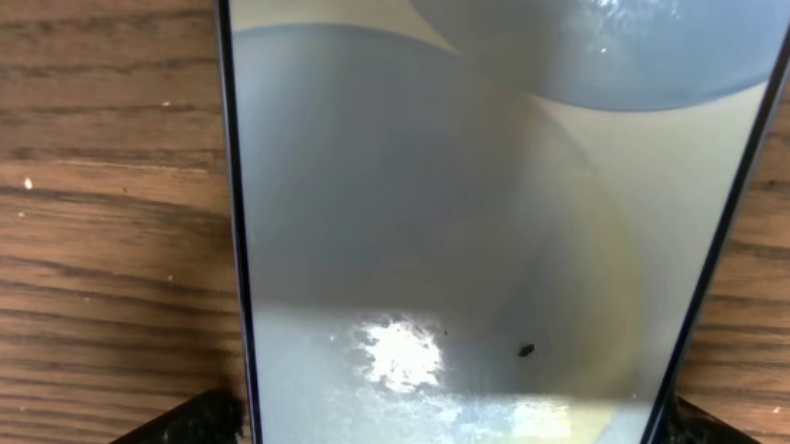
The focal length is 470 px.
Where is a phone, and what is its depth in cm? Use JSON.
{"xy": [495, 142], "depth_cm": 7.1}
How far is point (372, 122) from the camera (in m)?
0.07
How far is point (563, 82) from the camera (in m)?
0.07
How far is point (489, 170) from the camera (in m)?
0.07
